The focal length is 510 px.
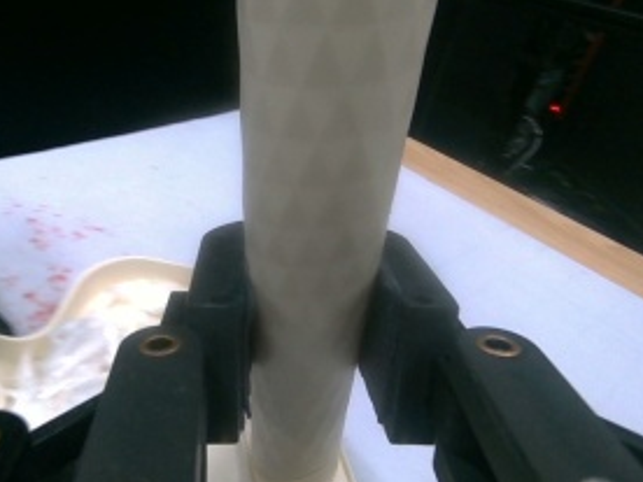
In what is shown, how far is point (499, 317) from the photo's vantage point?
32.5cm

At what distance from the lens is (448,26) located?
1.314 metres

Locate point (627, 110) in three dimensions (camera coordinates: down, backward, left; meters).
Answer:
(-0.397, -1.667, -0.924)

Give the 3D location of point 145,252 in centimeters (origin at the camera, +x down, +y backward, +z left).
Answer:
(0.7, -31.3, 11.3)

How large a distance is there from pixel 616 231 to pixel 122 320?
1.826 metres

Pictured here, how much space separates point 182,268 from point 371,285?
0.213 meters

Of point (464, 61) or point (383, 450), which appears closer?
point (383, 450)

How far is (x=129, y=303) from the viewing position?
0.878 feet

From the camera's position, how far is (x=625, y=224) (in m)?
1.723

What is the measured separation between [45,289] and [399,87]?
10.50 inches

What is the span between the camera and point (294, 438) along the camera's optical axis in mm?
114

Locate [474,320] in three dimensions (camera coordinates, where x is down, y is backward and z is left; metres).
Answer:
(0.048, -0.317, -0.091)

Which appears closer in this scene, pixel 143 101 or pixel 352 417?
pixel 352 417

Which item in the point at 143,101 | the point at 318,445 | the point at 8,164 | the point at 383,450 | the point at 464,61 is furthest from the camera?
the point at 464,61

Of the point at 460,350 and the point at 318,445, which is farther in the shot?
the point at 318,445

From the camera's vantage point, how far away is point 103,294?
0.267 meters

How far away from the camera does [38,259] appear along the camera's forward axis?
290 mm

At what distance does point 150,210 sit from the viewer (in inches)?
13.79

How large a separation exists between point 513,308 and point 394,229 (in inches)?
3.89

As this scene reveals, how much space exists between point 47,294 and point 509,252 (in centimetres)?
31.4

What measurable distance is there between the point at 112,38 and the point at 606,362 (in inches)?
33.69

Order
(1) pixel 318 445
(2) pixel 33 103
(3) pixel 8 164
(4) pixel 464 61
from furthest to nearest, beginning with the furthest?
(4) pixel 464 61
(2) pixel 33 103
(3) pixel 8 164
(1) pixel 318 445

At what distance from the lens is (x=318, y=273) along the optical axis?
0.263 ft
